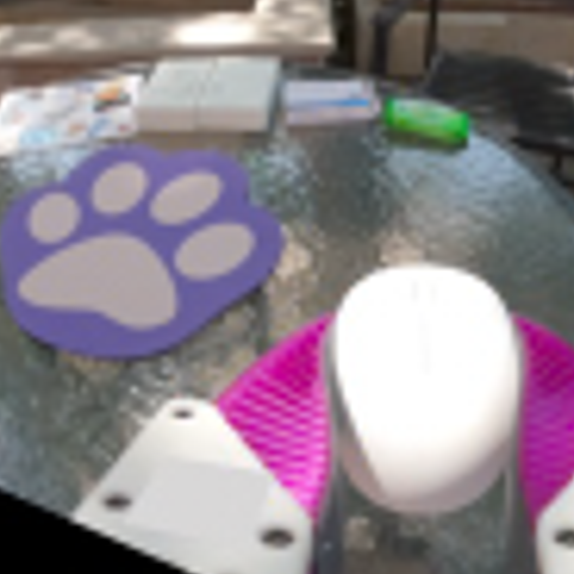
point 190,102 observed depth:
57.4 centimetres
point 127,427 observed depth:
35.2 centimetres
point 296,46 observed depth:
134.3 centimetres
